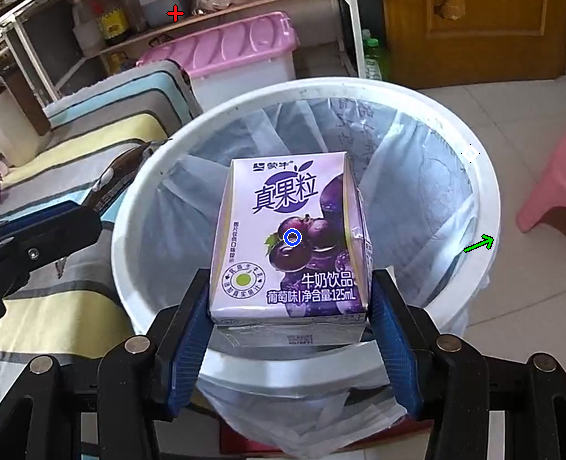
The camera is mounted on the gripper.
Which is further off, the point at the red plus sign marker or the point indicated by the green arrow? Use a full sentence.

Between the point at the red plus sign marker and the point indicated by the green arrow, the one lying at greater depth is the point at the red plus sign marker.

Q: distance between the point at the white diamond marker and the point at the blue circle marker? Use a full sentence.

The direct distance between the point at the white diamond marker and the point at the blue circle marker works out to 0.136 metres.

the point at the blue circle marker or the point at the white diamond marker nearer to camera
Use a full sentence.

Between the point at the blue circle marker and the point at the white diamond marker, the one closer to the camera is the point at the blue circle marker.

